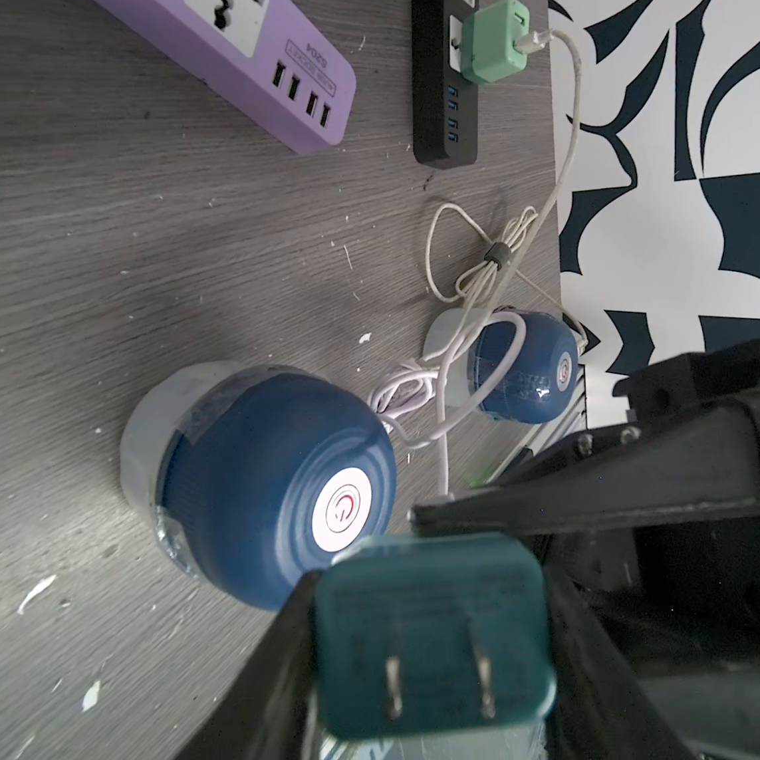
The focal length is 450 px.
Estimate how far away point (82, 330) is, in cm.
19.4
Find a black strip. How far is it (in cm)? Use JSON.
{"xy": [443, 94], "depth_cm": 33.4}
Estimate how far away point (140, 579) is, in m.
0.22
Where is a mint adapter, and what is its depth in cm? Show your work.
Location: (493, 40)
Edge pixels: (463, 40), (517, 40)
Apparent size = 517 - 463 = 54 px
Actual size: about 4.3 cm
Depth = focal length * actual size / apparent size = 450 * 4.3 / 54 = 35.8 cm
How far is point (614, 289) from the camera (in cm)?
65.7
